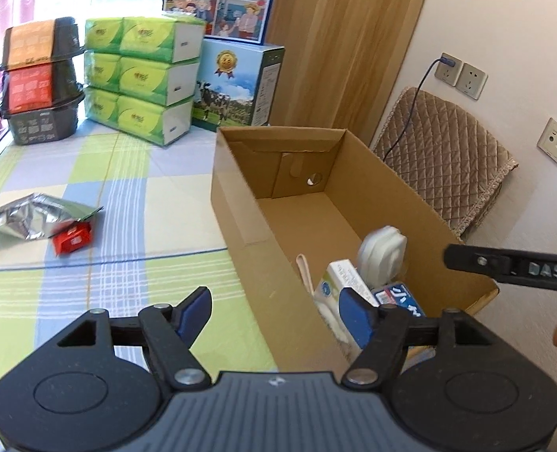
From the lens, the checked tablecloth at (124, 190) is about 42 cm away.
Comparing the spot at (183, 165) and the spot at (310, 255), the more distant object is the spot at (183, 165).
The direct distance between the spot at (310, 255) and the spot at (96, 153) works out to 43 cm.
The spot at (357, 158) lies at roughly 43 cm from the camera.
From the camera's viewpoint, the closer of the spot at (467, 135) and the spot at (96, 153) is the spot at (96, 153).
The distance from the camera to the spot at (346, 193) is 47 cm.
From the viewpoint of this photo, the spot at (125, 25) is 39 cm away.
